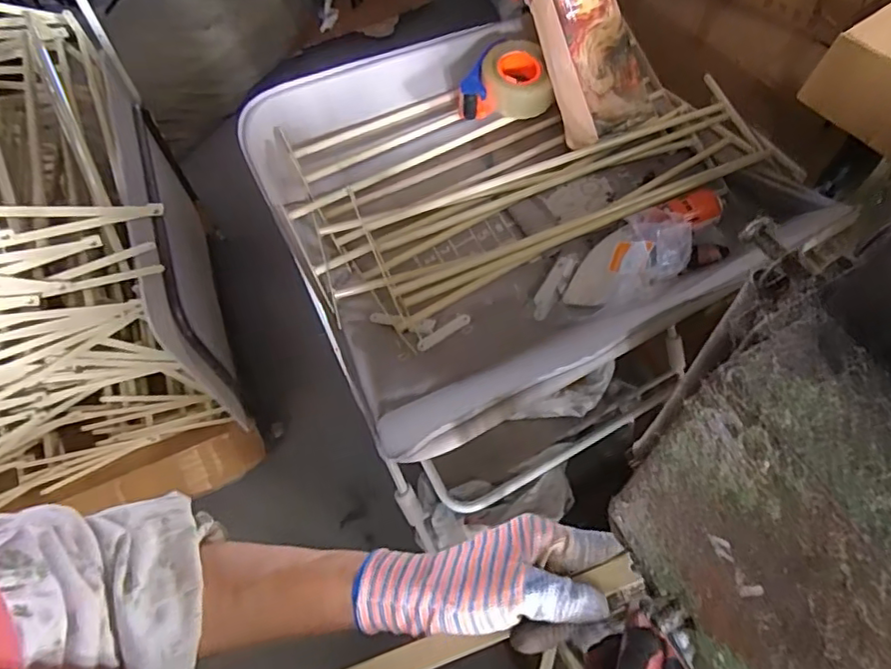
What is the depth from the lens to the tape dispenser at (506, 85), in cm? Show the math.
Opposite edges: (457, 90), (552, 89)
Physical span across the view ≈ 16.6 cm
Apparent span = sqrt((552 - 457)^2 + (90 - 89)^2) = 95 px
Focal length ≈ 570 px
Depth = focal length * physical span / apparent span = 570 * 16.6 / 95 = 99.6 cm
